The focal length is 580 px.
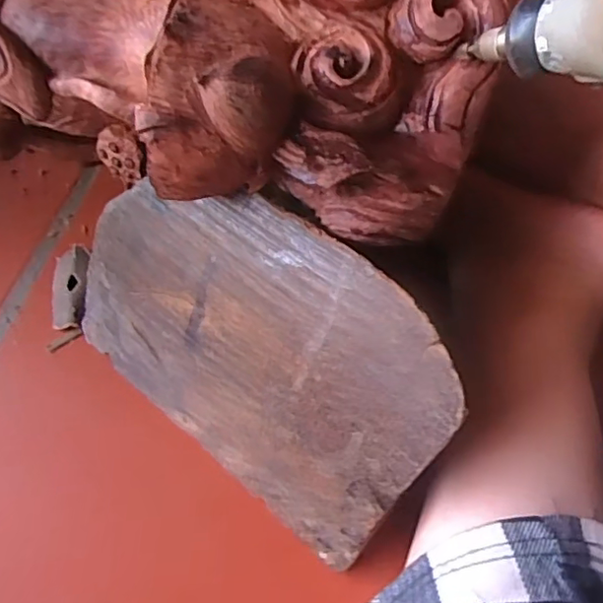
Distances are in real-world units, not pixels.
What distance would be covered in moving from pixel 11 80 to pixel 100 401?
0.619 ft

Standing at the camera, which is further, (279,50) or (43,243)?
(43,243)

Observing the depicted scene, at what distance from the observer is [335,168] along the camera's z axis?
211 millimetres

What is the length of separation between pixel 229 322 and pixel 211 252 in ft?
0.11

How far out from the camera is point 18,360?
340 mm

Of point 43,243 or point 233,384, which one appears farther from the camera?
point 43,243

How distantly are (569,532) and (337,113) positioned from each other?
0.19 m

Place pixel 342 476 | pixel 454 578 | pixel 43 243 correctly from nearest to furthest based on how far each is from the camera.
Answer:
1. pixel 454 578
2. pixel 342 476
3. pixel 43 243

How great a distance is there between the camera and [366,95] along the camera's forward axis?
20.6 centimetres

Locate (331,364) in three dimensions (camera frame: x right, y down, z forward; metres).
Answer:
(0.012, 0.026, 0.240)

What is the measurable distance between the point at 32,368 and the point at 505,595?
10.78 inches

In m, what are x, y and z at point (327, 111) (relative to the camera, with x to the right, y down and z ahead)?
(0.009, -0.068, 0.209)

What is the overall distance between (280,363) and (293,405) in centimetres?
2.0

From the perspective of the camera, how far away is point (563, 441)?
0.879 ft

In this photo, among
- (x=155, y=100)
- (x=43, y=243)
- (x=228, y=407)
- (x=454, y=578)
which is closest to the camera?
(x=155, y=100)

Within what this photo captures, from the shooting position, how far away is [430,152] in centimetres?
22.4

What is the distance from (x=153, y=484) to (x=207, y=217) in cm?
15.4

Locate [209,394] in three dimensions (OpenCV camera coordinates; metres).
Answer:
(-0.046, 0.046, 0.287)

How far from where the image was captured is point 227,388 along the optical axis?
27.6 cm

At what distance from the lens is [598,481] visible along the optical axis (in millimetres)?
257

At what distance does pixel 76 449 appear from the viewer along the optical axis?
322mm

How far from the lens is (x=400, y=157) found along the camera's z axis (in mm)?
219

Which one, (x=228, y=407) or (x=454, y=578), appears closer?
(x=454, y=578)
